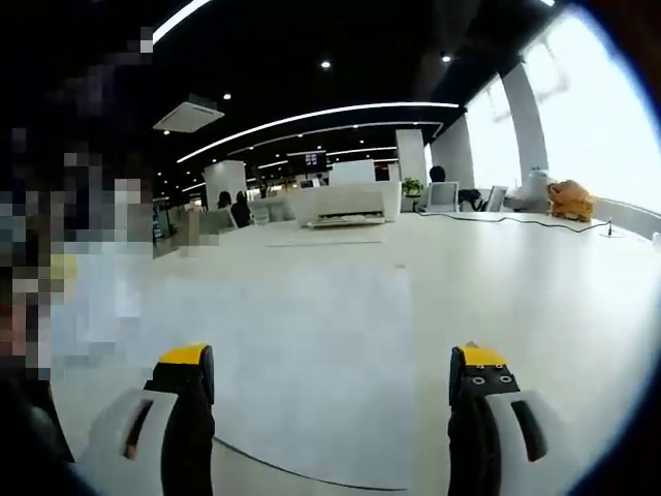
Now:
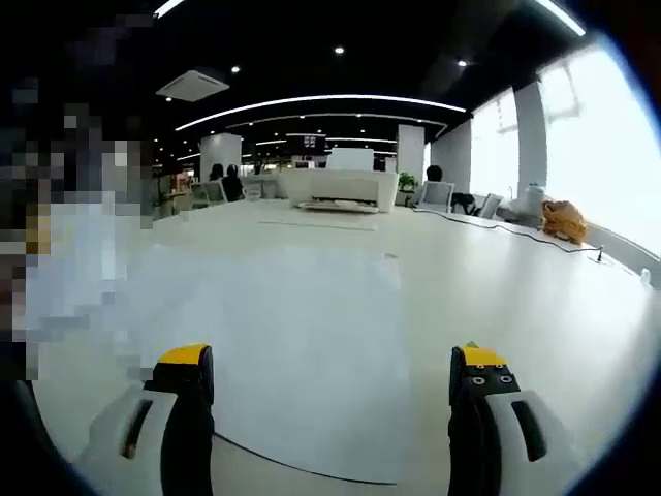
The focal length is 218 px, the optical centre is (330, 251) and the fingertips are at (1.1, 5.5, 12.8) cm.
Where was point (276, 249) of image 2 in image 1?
[284, 270]
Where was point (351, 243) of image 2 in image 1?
[359, 256]
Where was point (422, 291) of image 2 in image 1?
[431, 296]
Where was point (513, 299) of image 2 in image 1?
[523, 289]
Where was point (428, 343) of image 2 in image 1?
[434, 346]
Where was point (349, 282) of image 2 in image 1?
[359, 296]
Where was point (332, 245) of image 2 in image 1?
[341, 261]
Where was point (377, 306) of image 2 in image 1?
[386, 316]
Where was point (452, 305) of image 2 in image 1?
[461, 305]
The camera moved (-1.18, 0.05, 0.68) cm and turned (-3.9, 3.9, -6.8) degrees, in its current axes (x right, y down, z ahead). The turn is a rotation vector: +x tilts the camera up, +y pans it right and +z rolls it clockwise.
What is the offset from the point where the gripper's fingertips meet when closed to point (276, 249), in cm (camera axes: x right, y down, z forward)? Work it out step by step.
Same point in image 1: (284, 270)
Lens distortion: small
Corrected for the turn = (284, 270) rotated by (3.9, -3.9, 6.8) degrees = (267, 249)
Shift in x = 267 - 276 = -9 px, too small to triangulate
Depth ≈ 33.8 cm
Right of the camera ≈ -8.7 cm
Down from the camera ≈ -0.3 cm
From the fingertips = (right, down, depth) - fingertips = (-8.7, -0.3, 33.8) - (1.1, 5.5, 12.8) = (-9.8, -5.8, 21.0) cm
If I closed now, would that point be between the fingertips? no
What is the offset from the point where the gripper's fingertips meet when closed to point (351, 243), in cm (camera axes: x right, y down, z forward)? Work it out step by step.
Same point in image 1: (359, 256)
Lens distortion: small
Corrected for the turn = (359, 256) rotated by (3.9, -3.9, 6.8) degrees = (344, 244)
Shift in x = 344 - 351 = -7 px, too small to triangulate
Depth ≈ 37.9 cm
Right of the camera = (x - centre x) × depth / focal length = (351 - 330) × 37.9 / 218 = 3.7 cm
Down from the camera = (y - centre y) × depth / focal length = (243 - 251) × 37.9 / 218 = -1.4 cm
From the fingertips = (right, down, depth) - fingertips = (3.7, -1.4, 37.9) - (1.1, 5.5, 12.8) = (2.6, -6.9, 25.1) cm
If I closed now, would that point be between the fingertips? no
